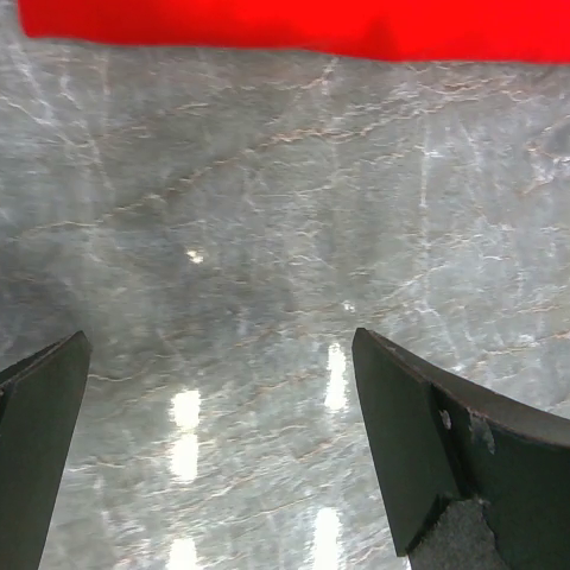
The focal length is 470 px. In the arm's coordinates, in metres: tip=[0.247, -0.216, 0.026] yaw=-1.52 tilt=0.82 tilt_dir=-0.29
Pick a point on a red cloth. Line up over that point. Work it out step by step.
Red cloth: at (396, 30)
Where the gripper would land: (201, 333)
Gap right in the image ≈ 0.062 m
Gap up in the image ≈ 0.103 m
Image right, in the arm's axes = (cos(yaw), sin(yaw)) = (cos(-1.52), sin(-1.52)) = (0.051, -0.999)
Image up, in the arm's axes = (-sin(yaw), cos(yaw)) = (0.999, 0.051)
Move = gap right · image right + gap up · image up = 0.062 · (0.051, -0.999) + 0.103 · (0.999, 0.051) = (0.106, -0.057) m
New position = tip + move = (0.247, -0.216) + (0.106, -0.057) = (0.353, -0.273) m
Length of the move = √(0.106² + (-0.057)²) = 0.120 m
Lined up already (within 0.02 m)? 0.120 ≥ 0.02, so no
